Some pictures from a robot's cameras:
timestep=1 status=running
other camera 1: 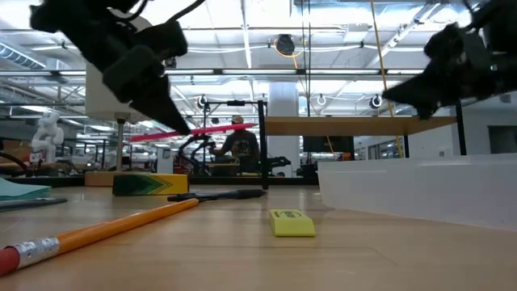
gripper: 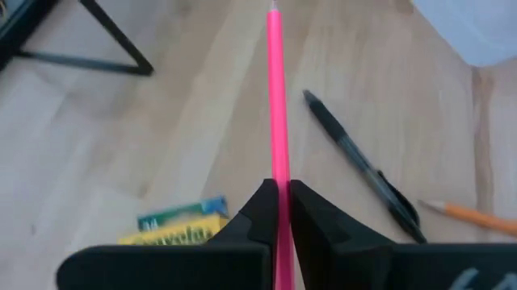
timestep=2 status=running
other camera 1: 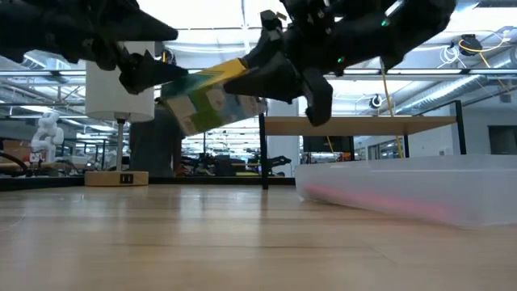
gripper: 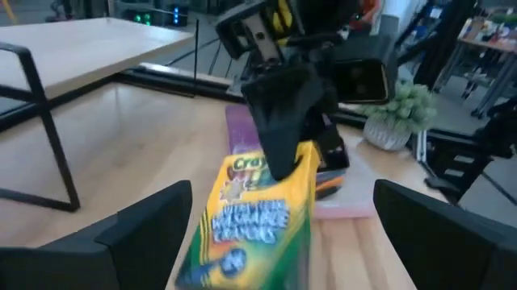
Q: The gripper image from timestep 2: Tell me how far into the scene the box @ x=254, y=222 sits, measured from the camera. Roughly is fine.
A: approx. 0.15 m
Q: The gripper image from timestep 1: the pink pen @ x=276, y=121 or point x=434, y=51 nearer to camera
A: the pink pen @ x=276, y=121
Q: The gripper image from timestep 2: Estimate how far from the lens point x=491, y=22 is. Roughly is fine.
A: approx. 3.62 m
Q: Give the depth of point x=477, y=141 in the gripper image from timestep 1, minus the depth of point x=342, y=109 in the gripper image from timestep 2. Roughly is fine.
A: -0.49 m
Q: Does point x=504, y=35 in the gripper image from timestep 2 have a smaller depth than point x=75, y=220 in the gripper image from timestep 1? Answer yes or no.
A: no
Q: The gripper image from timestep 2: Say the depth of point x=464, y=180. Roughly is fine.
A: approx. 0.66 m
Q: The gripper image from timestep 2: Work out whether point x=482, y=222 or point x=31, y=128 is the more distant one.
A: point x=31, y=128
